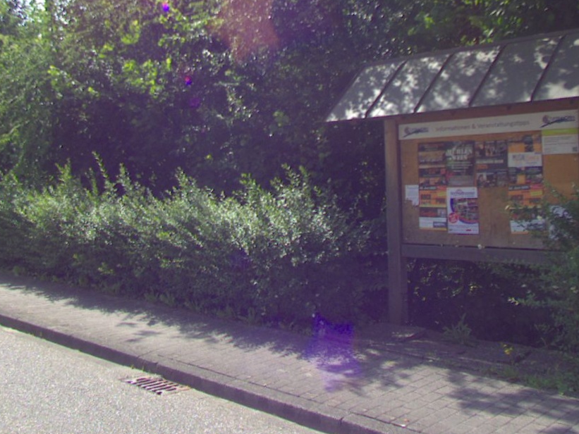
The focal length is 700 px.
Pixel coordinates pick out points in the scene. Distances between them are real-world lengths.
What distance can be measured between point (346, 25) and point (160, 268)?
371 cm

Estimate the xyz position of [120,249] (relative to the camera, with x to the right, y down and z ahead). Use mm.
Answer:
(-1974, 369, 8092)

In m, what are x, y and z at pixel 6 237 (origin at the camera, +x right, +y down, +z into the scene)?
(-4.03, 0.30, 9.70)

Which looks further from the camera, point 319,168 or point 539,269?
point 319,168

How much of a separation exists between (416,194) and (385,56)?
8.63 ft

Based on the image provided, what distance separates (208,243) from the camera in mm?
6964

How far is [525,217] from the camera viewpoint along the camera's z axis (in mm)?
6481

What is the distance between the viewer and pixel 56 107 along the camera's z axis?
1101 cm

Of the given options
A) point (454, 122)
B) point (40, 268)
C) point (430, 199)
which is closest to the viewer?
point (454, 122)

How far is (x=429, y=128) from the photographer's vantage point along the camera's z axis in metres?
6.96

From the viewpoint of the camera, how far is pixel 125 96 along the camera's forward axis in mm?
10073

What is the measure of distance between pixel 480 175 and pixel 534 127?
63cm

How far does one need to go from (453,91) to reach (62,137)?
716cm

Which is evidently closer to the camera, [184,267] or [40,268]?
[184,267]

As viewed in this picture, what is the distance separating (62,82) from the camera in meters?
9.73

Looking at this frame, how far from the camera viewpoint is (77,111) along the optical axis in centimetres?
1102

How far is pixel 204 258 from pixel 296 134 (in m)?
2.40

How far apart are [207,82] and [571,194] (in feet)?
17.9

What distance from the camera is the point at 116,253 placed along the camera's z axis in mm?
8099

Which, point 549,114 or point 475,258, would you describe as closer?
point 549,114

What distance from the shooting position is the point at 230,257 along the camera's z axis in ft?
22.4

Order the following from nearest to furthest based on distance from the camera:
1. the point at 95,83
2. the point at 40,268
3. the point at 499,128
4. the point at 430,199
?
1. the point at 499,128
2. the point at 430,199
3. the point at 40,268
4. the point at 95,83

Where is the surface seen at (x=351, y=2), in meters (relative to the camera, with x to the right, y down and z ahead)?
(0.70, -2.38, 7.99)
